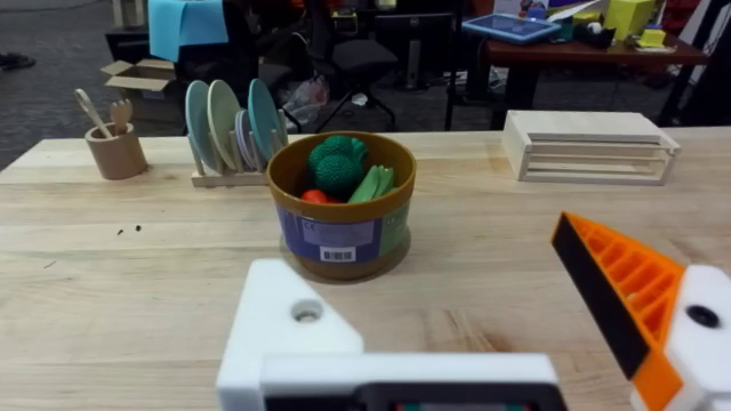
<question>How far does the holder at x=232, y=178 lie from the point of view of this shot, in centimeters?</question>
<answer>54.1 cm.</answer>
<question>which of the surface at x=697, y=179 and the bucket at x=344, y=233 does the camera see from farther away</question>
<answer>The surface at x=697, y=179.</answer>
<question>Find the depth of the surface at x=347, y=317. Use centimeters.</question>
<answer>36.7 cm.</answer>
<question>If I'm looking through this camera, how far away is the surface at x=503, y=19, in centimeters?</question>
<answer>159.2 cm.</answer>
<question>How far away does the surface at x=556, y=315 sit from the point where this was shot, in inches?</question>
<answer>14.4 in.</answer>
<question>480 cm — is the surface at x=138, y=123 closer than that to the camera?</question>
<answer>Yep.</answer>
